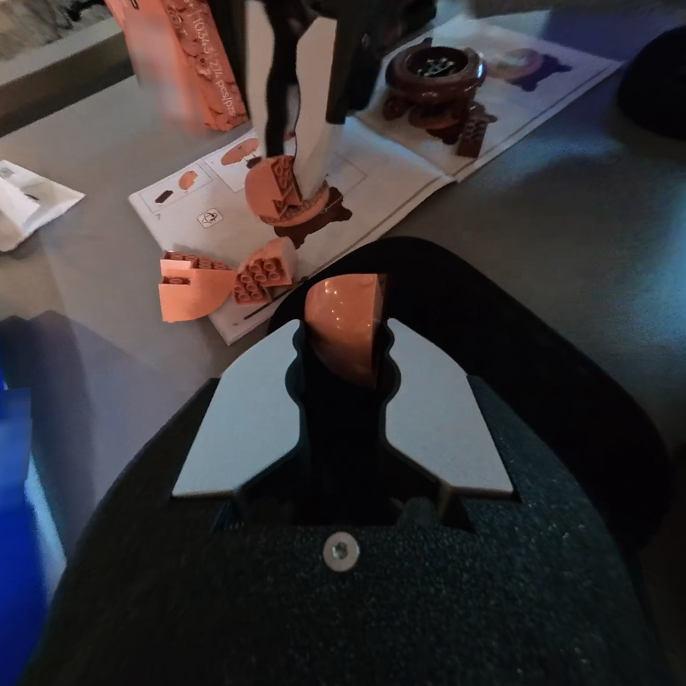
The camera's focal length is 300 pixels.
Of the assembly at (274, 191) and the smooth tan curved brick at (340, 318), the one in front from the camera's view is the smooth tan curved brick.
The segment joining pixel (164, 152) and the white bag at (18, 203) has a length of 11.7 cm.
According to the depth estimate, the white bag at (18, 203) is 21.9 cm from the camera.
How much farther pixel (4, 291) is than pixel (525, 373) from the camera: 7.9 cm.
